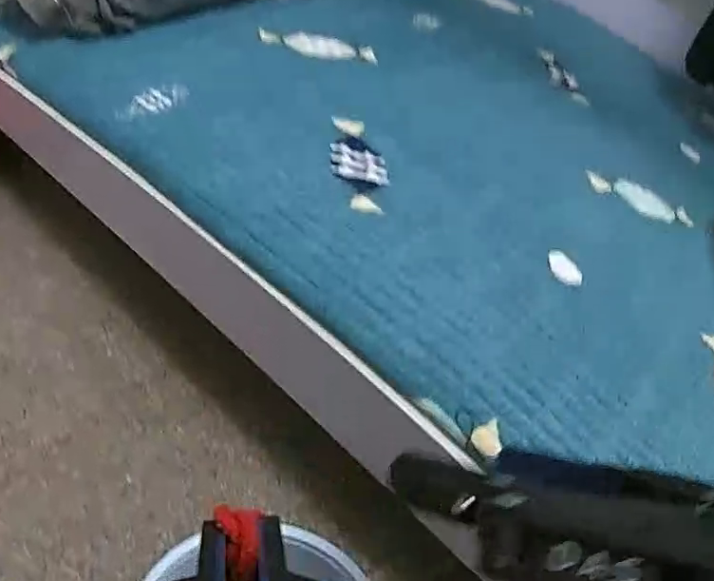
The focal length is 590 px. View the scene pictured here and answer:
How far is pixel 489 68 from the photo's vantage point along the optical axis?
0.899 metres

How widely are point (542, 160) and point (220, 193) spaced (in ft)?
1.398

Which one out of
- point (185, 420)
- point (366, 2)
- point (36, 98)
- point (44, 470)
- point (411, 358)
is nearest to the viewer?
point (411, 358)

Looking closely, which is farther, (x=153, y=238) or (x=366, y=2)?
(x=366, y=2)

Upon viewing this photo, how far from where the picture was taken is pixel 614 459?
1.516 ft

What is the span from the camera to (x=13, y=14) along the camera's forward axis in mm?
742

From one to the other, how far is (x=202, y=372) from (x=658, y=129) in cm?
91.6

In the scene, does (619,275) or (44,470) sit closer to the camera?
(619,275)

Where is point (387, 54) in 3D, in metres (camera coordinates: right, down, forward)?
(0.061, -0.364, 0.854)

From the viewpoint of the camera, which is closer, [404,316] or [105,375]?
[404,316]

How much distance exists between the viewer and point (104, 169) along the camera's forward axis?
0.637 metres

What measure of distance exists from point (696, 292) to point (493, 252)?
0.298 m

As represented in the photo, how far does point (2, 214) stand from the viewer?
1052 mm

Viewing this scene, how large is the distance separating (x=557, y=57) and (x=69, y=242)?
1.010 metres

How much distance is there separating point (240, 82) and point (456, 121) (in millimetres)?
284

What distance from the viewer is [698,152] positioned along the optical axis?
0.931 meters

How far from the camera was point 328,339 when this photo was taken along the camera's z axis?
1.685ft

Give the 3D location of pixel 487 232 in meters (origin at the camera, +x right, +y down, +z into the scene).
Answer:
(0.140, -0.064, 0.613)

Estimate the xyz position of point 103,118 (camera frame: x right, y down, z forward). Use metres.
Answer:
(-0.291, -0.217, 0.635)

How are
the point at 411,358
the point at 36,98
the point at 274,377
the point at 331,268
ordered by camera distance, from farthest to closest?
the point at 36,98 → the point at 274,377 → the point at 331,268 → the point at 411,358

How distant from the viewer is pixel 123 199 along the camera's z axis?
0.647 m

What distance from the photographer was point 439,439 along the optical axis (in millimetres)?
473

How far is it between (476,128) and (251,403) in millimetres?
535
